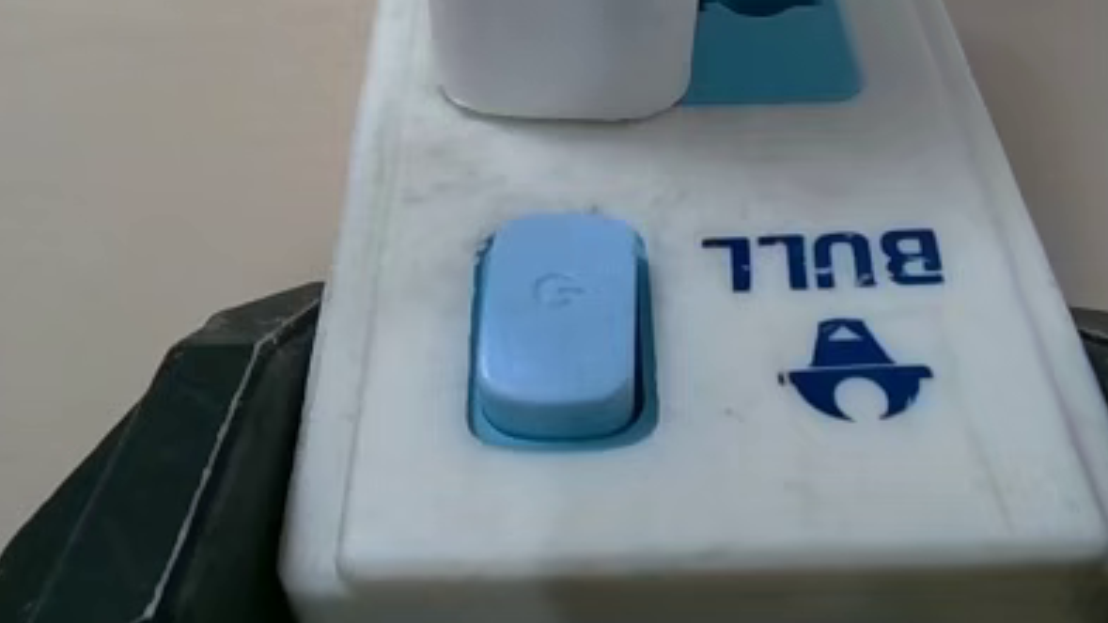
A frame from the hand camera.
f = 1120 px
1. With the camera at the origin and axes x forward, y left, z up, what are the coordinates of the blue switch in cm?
[7.1, 0.2, -0.8]
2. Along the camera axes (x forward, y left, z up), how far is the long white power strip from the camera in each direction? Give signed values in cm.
[7.0, -0.8, -1.4]
